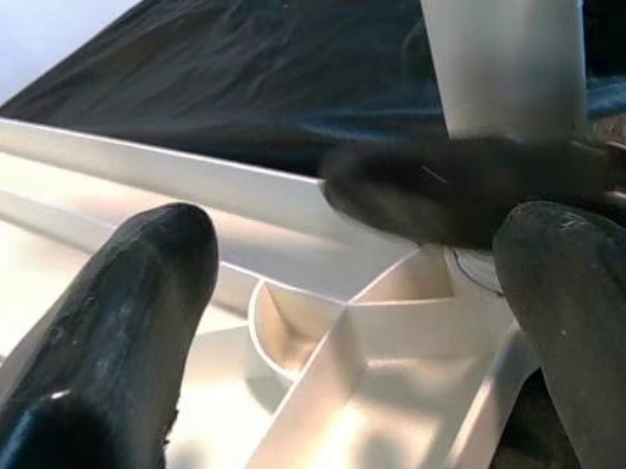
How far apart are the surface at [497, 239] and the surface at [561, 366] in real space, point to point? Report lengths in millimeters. 29 mm
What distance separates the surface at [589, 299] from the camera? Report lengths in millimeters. 73 mm
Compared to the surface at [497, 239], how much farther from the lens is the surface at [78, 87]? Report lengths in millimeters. 418 mm
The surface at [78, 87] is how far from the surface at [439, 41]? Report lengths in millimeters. 463 mm
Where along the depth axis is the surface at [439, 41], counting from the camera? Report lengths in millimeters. 142 mm
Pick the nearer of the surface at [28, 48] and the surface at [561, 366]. The surface at [561, 366]
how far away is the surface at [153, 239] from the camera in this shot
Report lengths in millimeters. 82 mm
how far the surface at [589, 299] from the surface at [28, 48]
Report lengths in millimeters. 564 mm
